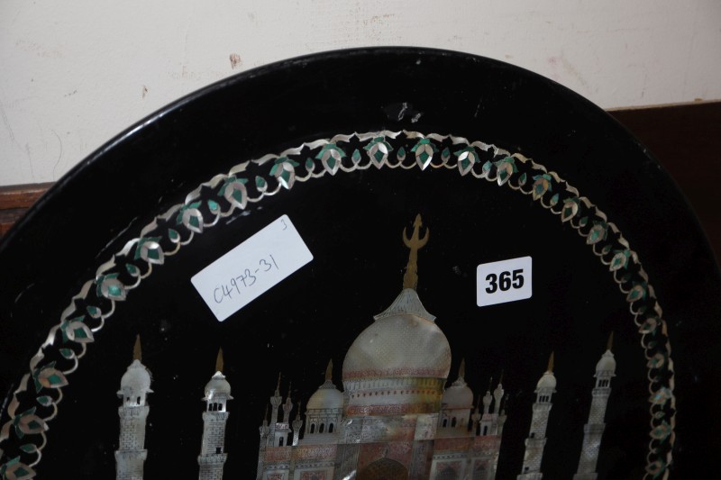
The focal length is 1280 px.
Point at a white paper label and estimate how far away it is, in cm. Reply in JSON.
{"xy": [251, 268], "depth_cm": 70.3}
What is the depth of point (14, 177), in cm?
85.5
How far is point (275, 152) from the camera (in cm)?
69.1
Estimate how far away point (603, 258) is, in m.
0.780
